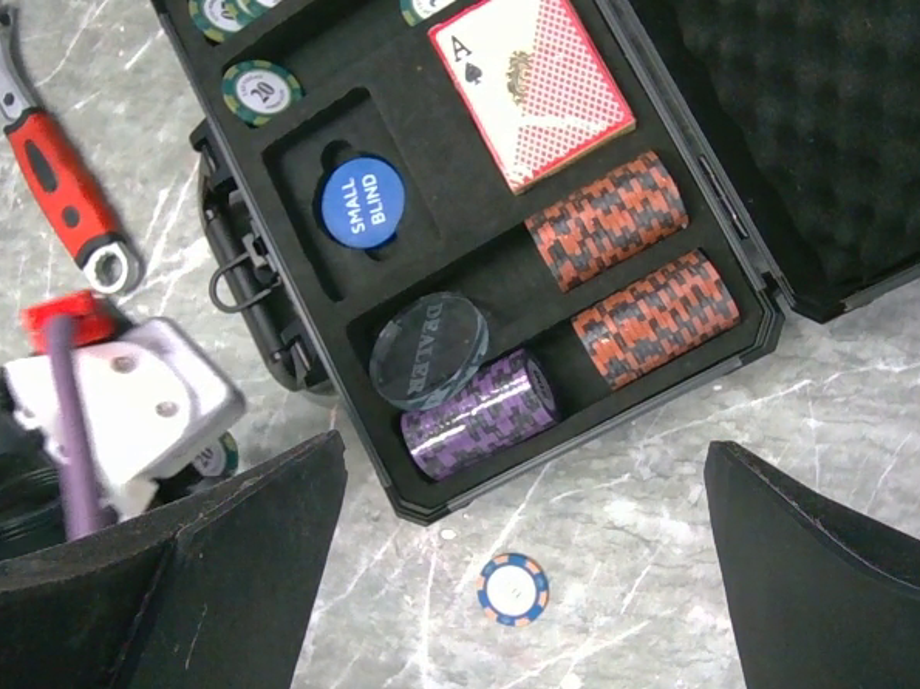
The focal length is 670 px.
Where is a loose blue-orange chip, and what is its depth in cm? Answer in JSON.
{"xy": [514, 589], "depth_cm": 37.5}
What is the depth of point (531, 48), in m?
0.31
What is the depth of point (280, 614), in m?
0.11
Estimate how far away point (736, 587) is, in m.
0.12
